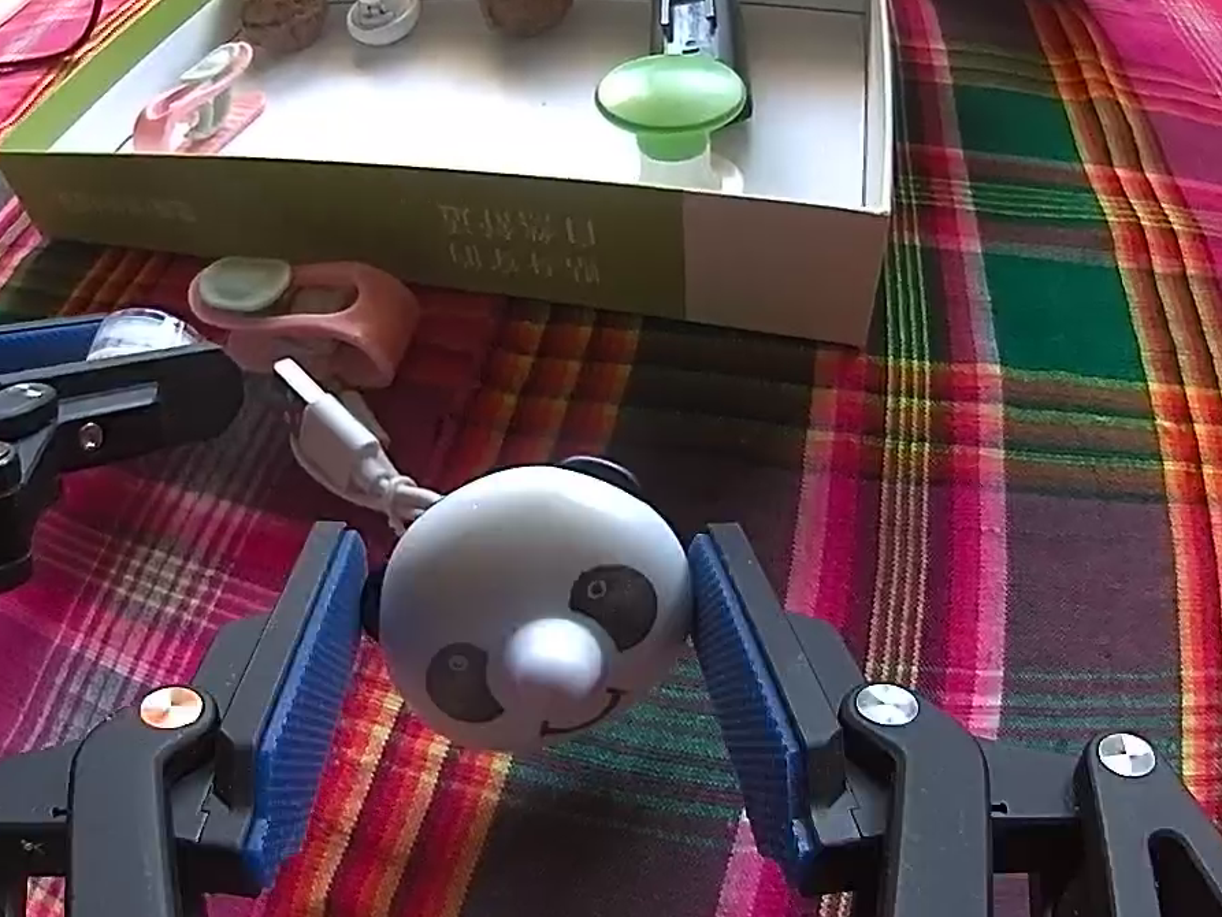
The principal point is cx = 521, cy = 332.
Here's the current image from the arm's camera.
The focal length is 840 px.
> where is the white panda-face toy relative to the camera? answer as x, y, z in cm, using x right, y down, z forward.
(0.2, 3.4, 10.6)
